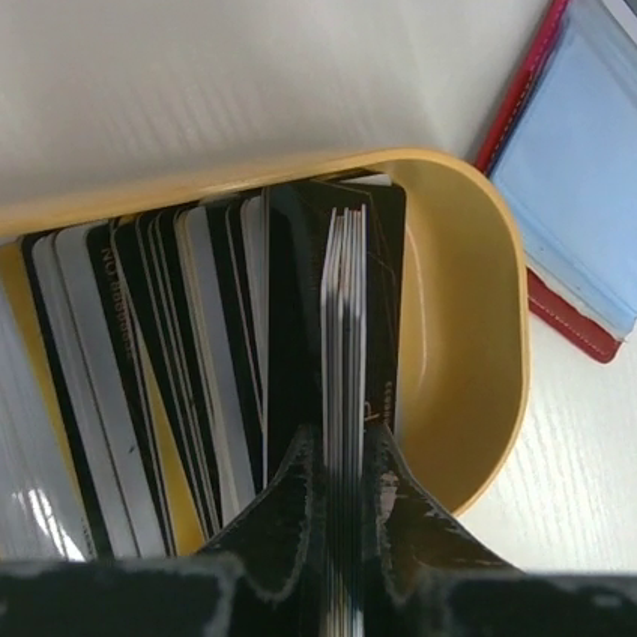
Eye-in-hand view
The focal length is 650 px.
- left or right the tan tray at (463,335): right
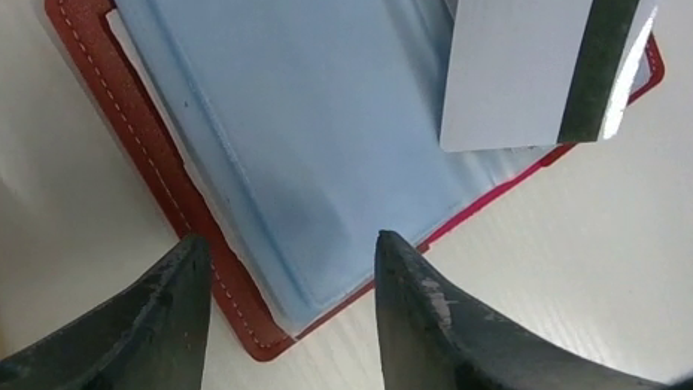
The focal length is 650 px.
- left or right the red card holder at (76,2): left
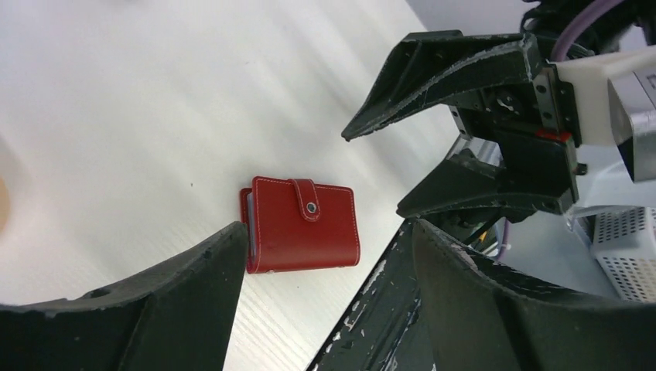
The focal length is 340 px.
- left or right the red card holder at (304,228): left
